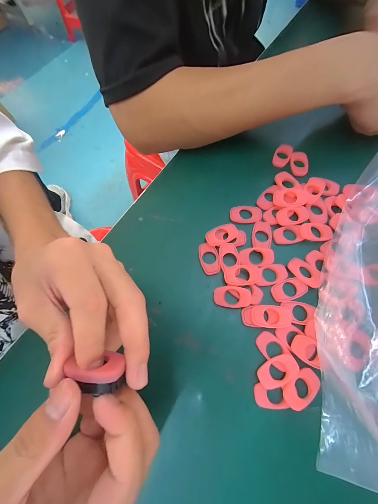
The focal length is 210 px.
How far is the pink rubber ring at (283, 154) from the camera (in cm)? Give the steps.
Edges: (286, 144), (277, 167)
Real size ≈ 2.9 cm
Apparent size = √((286 − 277)² + (167 − 144)²) = 25 px
Distance from the camera = focal length × real size ÷ apparent size = 210 × 2.9 ÷ 25 = 24.4 cm
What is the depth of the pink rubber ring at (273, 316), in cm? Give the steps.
Edges: (251, 316), (291, 316)
Real size ≈ 3.4 cm
Apparent size = 291 − 251 = 40 px
Distance from the camera = focal length × real size ÷ apparent size = 210 × 3.4 ÷ 40 = 17.9 cm
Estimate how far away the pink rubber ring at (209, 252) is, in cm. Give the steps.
Edges: (205, 242), (212, 275)
Real size ≈ 3.2 cm
Apparent size = √((212 − 205)² + (275 − 242)²) = 34 px
Distance from the camera = focal length × real size ÷ apparent size = 210 × 3.2 ÷ 34 = 19.8 cm
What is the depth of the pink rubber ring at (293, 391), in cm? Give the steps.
Edges: (316, 374), (287, 404)
Real size ≈ 3.1 cm
Apparent size = √((316 − 287)² + (404 − 374)²) = 42 px
Distance from the camera = focal length × real size ÷ apparent size = 210 × 3.1 ÷ 42 = 15.5 cm
